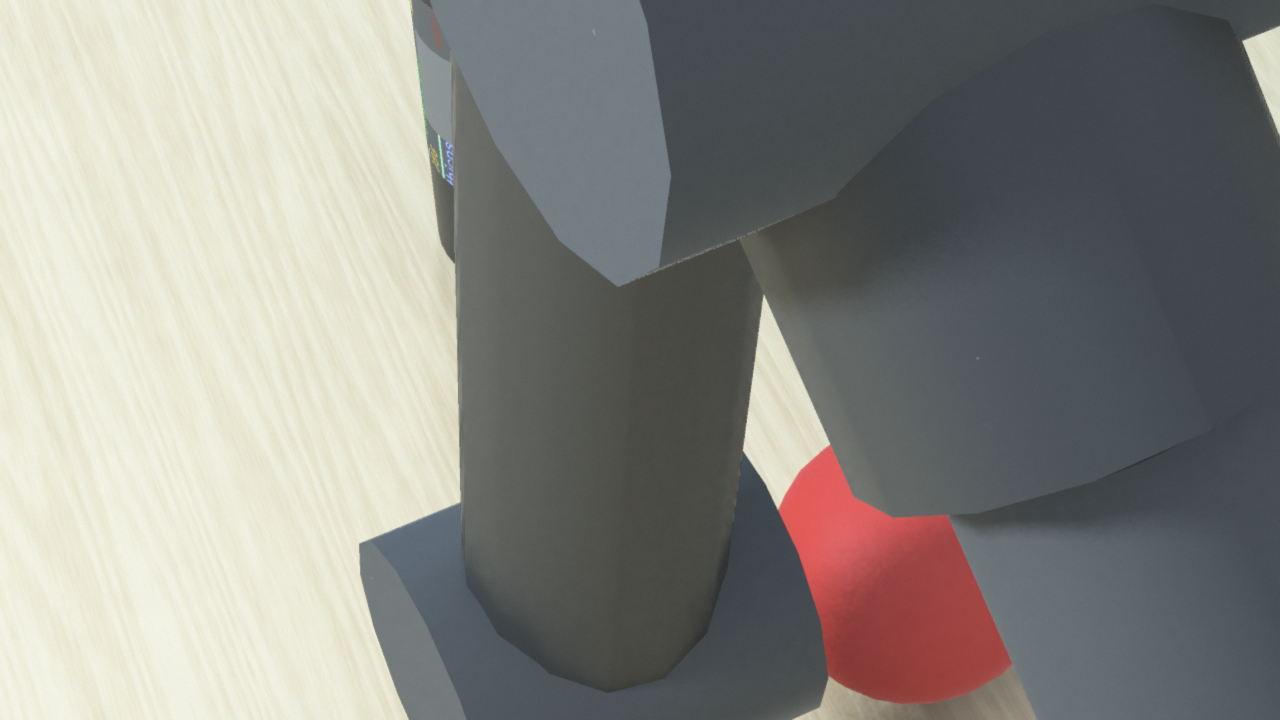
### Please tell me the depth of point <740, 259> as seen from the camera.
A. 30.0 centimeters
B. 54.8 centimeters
B

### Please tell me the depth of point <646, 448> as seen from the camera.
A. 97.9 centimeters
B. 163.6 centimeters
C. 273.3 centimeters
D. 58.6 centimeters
D

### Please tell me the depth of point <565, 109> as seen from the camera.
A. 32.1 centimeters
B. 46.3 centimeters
A

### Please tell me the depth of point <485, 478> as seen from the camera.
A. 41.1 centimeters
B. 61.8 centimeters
B

